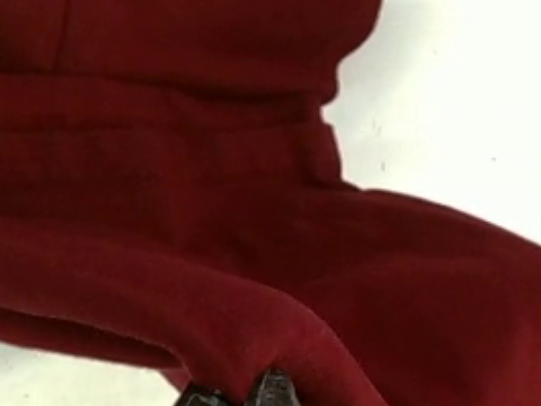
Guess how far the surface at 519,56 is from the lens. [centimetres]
53.1 centimetres
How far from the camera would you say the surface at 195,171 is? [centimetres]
30.2 centimetres
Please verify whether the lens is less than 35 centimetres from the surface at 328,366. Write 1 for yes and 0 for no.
1
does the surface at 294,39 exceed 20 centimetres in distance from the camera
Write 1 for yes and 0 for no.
1
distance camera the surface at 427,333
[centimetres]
22.5 centimetres
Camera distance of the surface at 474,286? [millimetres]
240 millimetres
